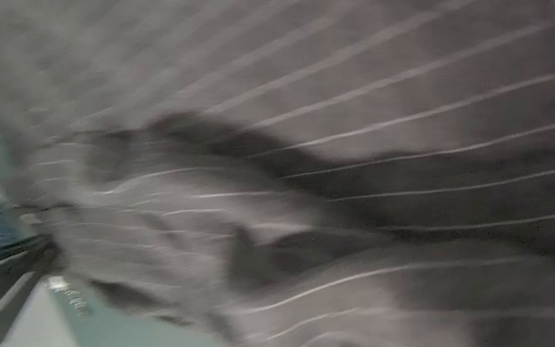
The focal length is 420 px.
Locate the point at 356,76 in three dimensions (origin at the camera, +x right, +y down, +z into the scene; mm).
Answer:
(25, -28, 128)

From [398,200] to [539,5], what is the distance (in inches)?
2.81

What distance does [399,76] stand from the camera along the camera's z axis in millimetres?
115

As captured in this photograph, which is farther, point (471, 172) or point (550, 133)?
point (471, 172)

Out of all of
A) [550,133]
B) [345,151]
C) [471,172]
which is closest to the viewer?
[550,133]

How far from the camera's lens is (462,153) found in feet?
0.360

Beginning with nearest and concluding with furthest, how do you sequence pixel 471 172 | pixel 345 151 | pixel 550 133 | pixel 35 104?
1. pixel 550 133
2. pixel 471 172
3. pixel 345 151
4. pixel 35 104

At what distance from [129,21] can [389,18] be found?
5.82 inches

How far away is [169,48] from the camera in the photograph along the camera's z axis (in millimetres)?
201

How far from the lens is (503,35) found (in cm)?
8.8

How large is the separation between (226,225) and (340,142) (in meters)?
0.061

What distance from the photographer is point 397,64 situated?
11.5cm

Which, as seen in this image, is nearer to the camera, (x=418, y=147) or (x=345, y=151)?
(x=418, y=147)

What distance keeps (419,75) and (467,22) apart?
0.78 inches

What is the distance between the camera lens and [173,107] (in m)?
0.219

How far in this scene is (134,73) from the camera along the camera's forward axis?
0.772 feet

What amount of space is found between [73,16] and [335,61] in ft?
0.622

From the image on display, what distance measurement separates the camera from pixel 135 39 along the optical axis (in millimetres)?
222

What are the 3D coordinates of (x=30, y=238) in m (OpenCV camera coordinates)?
(-0.204, 0.052, 0.448)

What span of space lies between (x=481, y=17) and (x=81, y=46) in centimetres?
24.0

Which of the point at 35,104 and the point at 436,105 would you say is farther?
the point at 35,104

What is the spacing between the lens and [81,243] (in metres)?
0.369

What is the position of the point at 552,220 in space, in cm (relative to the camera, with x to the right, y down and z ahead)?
(7.3, 1.2, 9.7)
